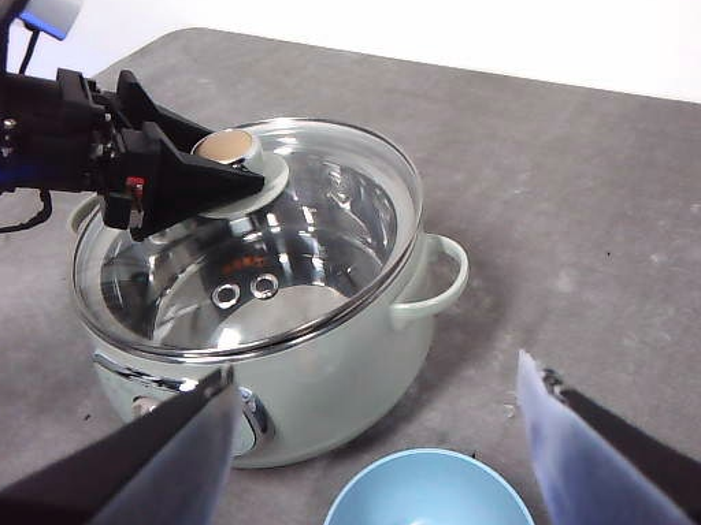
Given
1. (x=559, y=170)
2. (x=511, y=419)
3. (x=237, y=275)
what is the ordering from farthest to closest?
(x=559, y=170)
(x=237, y=275)
(x=511, y=419)

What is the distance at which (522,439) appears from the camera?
0.430 m

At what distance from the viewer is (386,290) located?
37.1 centimetres

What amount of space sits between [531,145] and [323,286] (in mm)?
311

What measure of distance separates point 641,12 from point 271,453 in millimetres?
606

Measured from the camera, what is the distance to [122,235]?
0.458 meters

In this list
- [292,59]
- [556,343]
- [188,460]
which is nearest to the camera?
[188,460]

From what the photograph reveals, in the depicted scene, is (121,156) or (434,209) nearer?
(121,156)

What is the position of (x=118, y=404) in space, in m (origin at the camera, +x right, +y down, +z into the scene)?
(-0.146, 0.090, 0.401)

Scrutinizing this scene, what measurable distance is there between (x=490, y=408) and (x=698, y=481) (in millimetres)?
382

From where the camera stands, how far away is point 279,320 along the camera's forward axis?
51.5 centimetres

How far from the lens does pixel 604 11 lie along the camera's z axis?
687 mm

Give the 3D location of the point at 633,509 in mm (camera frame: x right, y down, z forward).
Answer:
(40, 35, 85)

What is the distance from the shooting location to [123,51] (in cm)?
117.6

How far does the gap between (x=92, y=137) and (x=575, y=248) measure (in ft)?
1.354

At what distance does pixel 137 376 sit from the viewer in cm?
36.5

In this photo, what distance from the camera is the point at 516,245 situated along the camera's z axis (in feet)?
1.885

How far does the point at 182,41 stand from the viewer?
102.4cm

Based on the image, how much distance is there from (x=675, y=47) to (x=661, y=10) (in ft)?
0.148

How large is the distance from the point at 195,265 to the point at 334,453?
190 millimetres

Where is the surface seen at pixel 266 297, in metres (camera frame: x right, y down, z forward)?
(-0.072, 0.030, 0.533)

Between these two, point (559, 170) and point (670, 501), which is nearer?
point (670, 501)

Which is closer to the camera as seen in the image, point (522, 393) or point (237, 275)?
point (522, 393)
